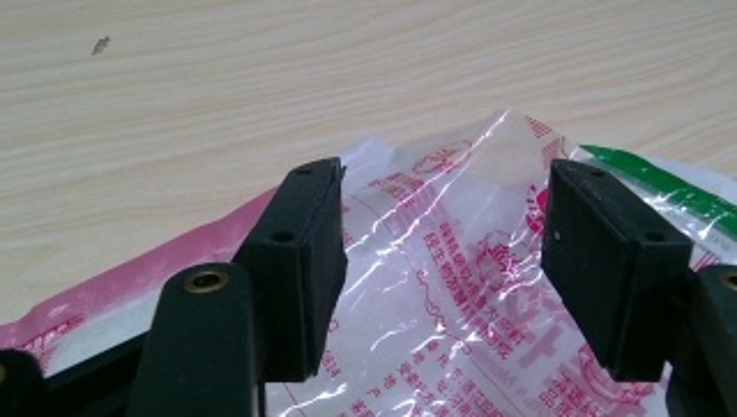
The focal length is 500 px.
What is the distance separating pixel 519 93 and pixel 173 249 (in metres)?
0.178

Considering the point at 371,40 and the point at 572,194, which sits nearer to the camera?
the point at 572,194

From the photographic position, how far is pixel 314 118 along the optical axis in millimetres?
231

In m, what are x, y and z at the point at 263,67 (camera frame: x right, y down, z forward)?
(-0.052, -0.070, 0.254)

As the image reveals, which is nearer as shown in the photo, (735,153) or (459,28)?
(735,153)

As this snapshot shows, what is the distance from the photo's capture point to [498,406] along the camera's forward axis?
0.474ft

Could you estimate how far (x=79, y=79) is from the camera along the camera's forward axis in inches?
9.59

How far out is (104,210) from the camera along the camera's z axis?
0.646 feet

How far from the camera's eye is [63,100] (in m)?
0.235

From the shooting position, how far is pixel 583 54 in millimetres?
272

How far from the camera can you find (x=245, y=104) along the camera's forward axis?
236 mm

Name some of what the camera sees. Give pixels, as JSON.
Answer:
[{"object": "bag", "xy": [466, 305]}]

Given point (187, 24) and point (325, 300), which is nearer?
point (325, 300)

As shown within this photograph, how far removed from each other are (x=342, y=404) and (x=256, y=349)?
90 mm

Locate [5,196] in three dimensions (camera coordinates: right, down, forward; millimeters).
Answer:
(-136, -4, 200)

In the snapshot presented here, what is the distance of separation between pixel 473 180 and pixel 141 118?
0.153m

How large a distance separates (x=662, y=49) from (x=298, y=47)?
0.209 meters

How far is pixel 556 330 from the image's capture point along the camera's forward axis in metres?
0.148
